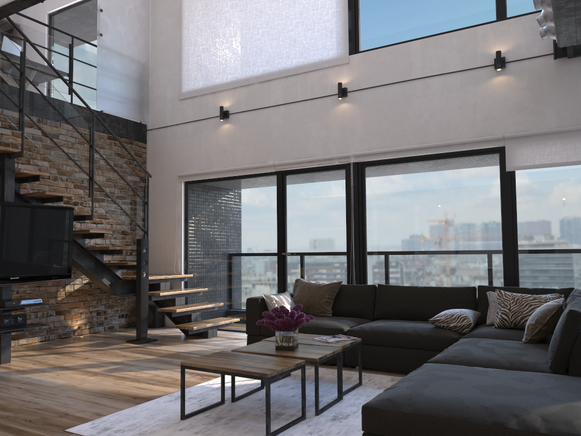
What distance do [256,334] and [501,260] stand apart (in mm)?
2529

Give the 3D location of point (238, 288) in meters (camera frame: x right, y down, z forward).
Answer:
(-0.68, 0.82, 6.59)

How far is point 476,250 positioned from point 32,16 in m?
8.66

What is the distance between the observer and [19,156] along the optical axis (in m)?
4.78

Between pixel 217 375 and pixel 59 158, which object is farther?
pixel 59 158

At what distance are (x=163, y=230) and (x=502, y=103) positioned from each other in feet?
15.4

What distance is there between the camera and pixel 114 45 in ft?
22.8

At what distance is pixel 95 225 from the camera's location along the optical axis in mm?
6636

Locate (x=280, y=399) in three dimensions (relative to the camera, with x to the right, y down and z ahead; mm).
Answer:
(-72, 1195, 3463)

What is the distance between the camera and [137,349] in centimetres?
537

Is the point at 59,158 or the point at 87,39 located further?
the point at 87,39

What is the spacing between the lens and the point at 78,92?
260 inches

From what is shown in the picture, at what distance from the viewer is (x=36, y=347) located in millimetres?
5571

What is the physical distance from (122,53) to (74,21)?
2.27 meters

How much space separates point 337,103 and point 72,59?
137 inches

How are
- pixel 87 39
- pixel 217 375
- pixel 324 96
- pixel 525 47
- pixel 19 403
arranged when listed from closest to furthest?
pixel 19 403 → pixel 217 375 → pixel 525 47 → pixel 324 96 → pixel 87 39

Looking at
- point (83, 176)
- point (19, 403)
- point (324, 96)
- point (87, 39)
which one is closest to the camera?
point (19, 403)

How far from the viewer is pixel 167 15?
7368mm

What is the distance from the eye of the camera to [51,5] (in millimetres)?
8812

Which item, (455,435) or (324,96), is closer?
(455,435)

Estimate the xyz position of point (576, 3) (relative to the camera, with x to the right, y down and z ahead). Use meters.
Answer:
(1.69, -1.32, 2.97)

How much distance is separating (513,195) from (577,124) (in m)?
0.84

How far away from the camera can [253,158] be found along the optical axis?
648 cm
